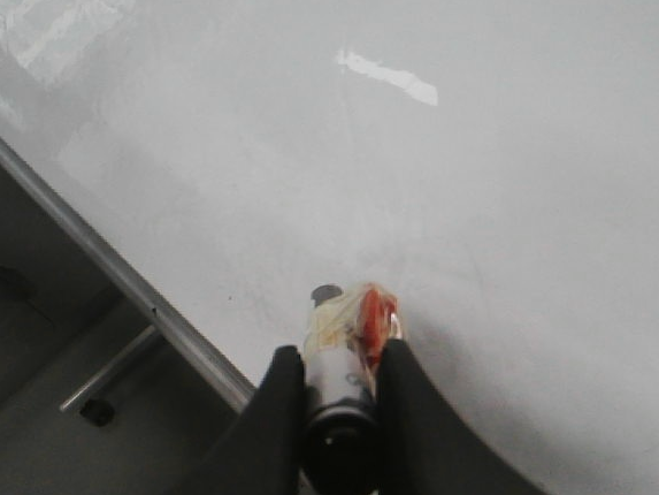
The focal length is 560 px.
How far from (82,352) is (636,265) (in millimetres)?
1492

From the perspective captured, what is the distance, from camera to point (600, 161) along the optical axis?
192mm

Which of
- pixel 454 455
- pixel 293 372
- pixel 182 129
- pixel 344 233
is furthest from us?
pixel 182 129

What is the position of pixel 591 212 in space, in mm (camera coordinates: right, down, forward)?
(91, -12, 196)

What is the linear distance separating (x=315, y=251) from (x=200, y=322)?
10.6 cm

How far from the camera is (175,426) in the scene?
1327 millimetres

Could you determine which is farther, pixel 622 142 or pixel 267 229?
pixel 267 229

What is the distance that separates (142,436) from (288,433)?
1.38 metres

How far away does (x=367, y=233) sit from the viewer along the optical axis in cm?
25.5

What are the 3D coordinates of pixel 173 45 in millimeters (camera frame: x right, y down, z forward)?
(-90, -117, 325)

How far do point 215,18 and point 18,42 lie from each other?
0.24m

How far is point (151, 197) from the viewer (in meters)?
0.36

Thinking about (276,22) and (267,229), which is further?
(267,229)

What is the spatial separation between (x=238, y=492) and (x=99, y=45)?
0.38m

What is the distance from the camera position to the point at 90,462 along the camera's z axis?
1.32 metres

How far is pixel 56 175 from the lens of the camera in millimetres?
437

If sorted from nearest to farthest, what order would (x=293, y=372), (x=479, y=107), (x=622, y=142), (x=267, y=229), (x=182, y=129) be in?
(x=293, y=372) < (x=622, y=142) < (x=479, y=107) < (x=267, y=229) < (x=182, y=129)

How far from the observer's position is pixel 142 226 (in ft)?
1.21

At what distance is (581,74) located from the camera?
0.629 ft

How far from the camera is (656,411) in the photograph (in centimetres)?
19.3

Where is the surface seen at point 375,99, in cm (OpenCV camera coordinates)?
(2.0, -6.4, 24.3)

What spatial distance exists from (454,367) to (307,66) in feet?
0.50
